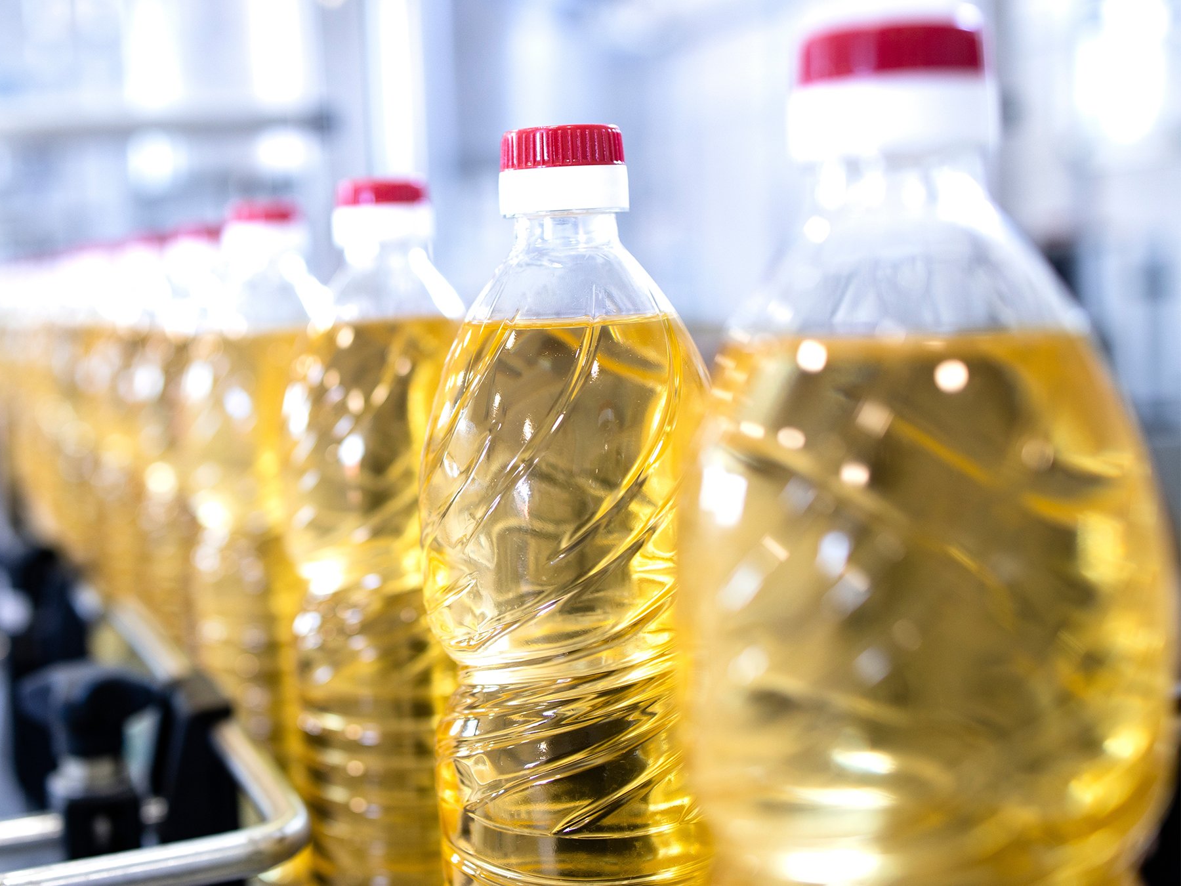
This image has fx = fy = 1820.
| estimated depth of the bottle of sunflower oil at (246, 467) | 72.4 cm |
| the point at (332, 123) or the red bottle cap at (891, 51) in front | the red bottle cap at (891, 51) |
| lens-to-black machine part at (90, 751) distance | 63.6 cm |
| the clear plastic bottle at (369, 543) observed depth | 57.8 cm |
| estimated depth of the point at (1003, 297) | 39.7 cm |
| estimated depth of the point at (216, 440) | 73.5 cm |
